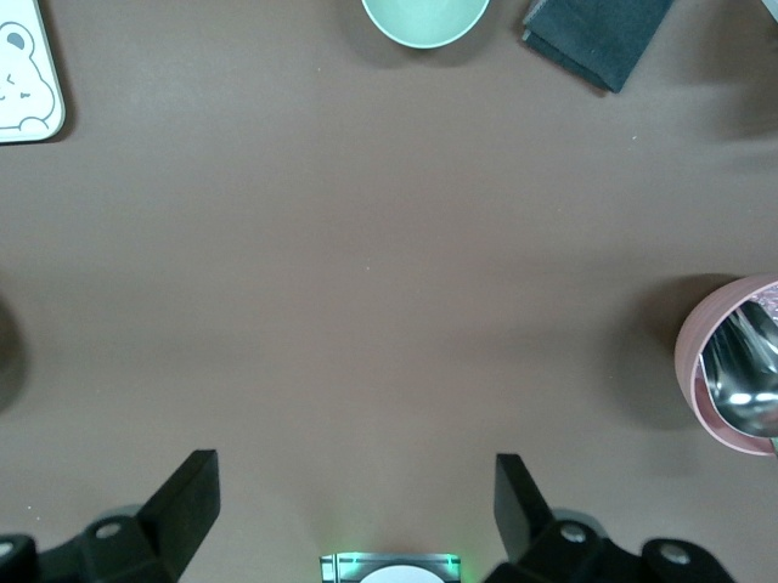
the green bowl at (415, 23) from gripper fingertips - 43.2 cm.
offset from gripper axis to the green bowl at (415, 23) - Right 3.6 cm, then up 28.5 cm.
